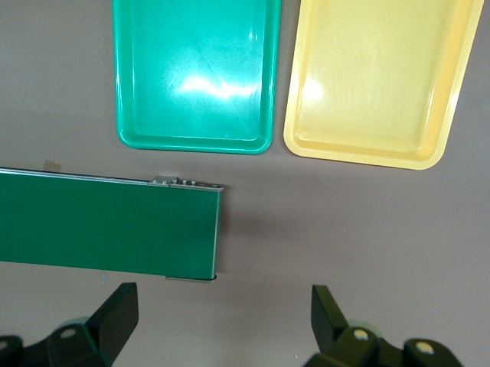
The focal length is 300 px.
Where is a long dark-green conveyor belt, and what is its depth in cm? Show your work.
Position in the image: (107, 225)
Opposite edges: (104, 270), (111, 178)
Span in pixels = √((111 − 104)² + (270 − 178)²) = 92 px
Actual span ≈ 15.2 cm
Depth = focal length × actual span / span in pixels = 300 × 15.2 / 92 = 49.6 cm
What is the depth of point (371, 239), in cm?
53.8
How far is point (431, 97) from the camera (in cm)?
48.4
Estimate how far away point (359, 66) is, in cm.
47.5
